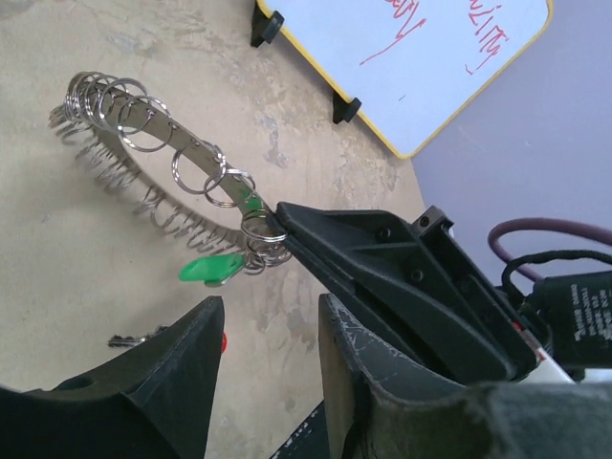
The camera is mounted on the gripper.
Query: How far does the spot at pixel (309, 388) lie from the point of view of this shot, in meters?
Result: roughly 0.399 m
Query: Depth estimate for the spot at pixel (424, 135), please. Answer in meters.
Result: roughly 0.617 m
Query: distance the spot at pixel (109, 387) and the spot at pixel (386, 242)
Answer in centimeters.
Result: roughly 17.7 cm
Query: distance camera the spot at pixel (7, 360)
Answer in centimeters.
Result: roughly 21.4 cm
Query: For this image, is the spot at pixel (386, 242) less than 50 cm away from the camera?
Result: yes
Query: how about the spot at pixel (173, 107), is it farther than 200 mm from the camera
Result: yes
